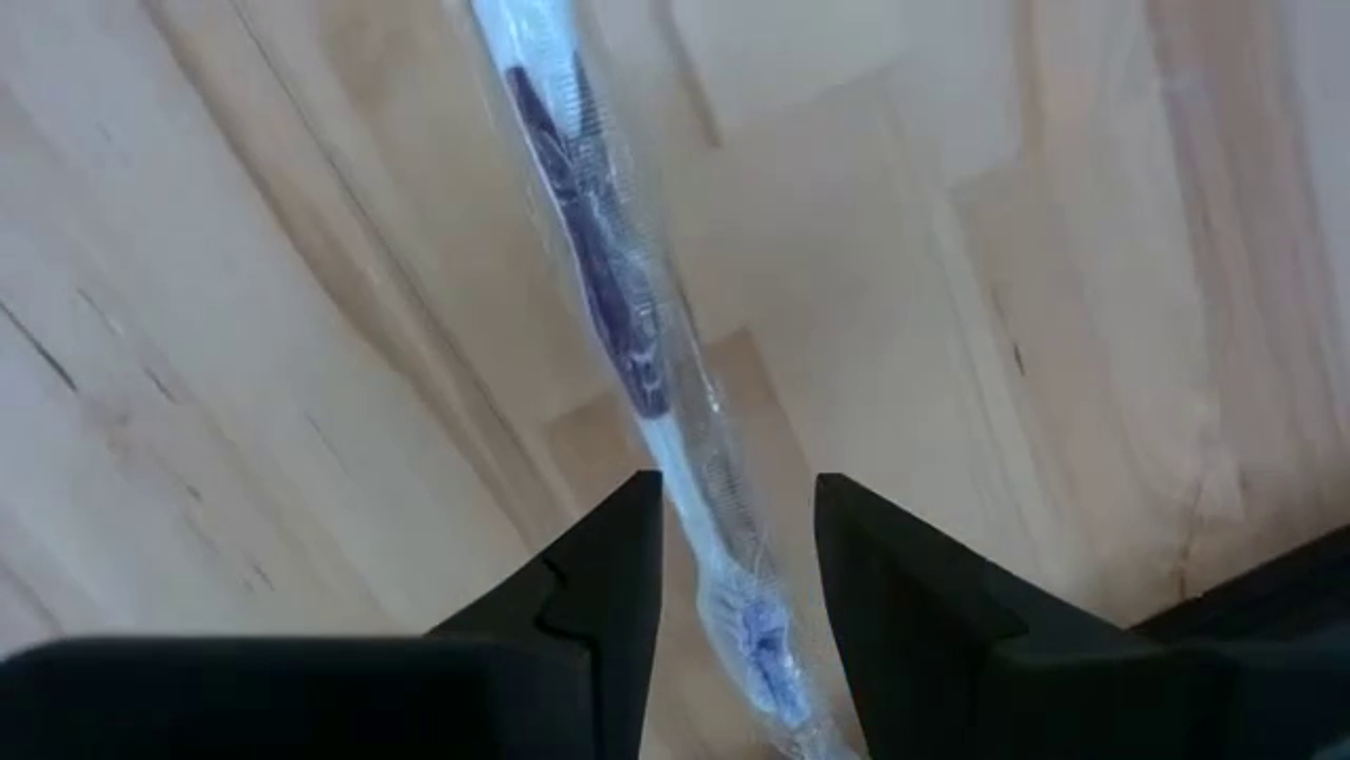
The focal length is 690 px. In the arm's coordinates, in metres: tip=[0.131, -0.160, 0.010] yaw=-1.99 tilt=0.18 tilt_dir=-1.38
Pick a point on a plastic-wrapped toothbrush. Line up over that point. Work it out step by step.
Plastic-wrapped toothbrush: pixel (564, 119)
Spot straight below the gripper: (712, 446)
Gap right in the image ≈ -0.026 m
Gap up in the image ≈ 0.060 m
Image right, in the arm's axes = (cos(yaw), sin(yaw)) = (cos(-1.99), sin(-1.99)) = (-0.407, -0.913)
Image up, in the arm's axes = (-sin(yaw), cos(yaw)) = (0.913, -0.407)
Move = gap right · image right + gap up · image up = -0.026 · (-0.407, -0.913) + 0.060 · (0.913, -0.407) = (0.065, -0.001) m
New position = tip + move = (0.131, -0.160) + (0.065, -0.001) = (0.196, -0.161) m
Length of the move = √(0.065² + (-0.001)²) = 0.065 m
Lined up before moving (within 0.02 m)? 0.065 ≥ 0.02, so no
